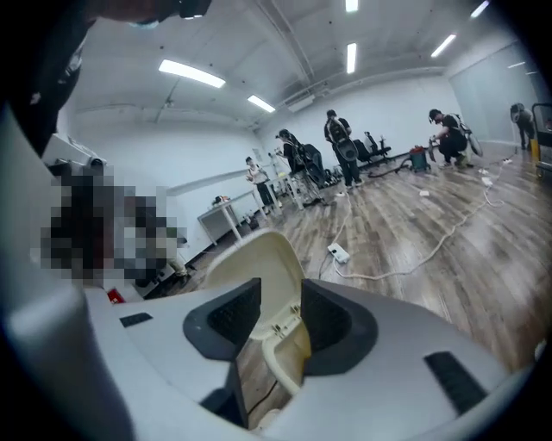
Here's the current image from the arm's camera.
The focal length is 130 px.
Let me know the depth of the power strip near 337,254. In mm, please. Approx. 912 mm.
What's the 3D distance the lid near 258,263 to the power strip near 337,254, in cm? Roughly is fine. Approx. 85 cm.
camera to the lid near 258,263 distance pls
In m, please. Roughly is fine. Approx. 0.23 m.
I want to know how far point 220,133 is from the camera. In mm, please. Approx. 3327 mm.
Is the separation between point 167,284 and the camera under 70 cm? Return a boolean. False
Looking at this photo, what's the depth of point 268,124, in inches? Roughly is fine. Approx. 182 in.
